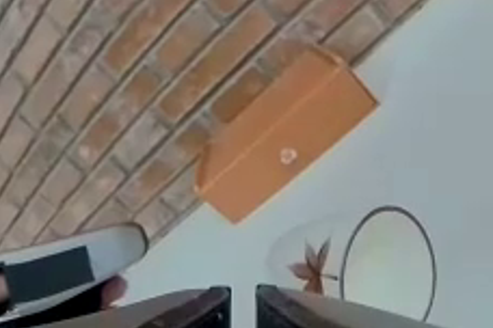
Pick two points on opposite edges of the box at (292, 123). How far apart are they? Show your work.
Actual size ≈ 23.7 cm
Edges: (210, 202), (349, 70)
Apparent size = sqrt((349 - 210)^2 + (202 - 70)^2) = 192 px
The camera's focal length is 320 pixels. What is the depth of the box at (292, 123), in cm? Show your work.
Depth = focal length * actual size / apparent size = 320 * 23.7 / 192 = 39.5 cm
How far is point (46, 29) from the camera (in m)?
0.480
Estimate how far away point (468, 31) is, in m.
0.320
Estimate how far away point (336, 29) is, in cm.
47.1
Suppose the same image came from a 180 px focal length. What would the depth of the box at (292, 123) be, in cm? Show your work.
Depth = focal length * actual size / apparent size = 180 * 23.7 / 192 = 22.2 cm
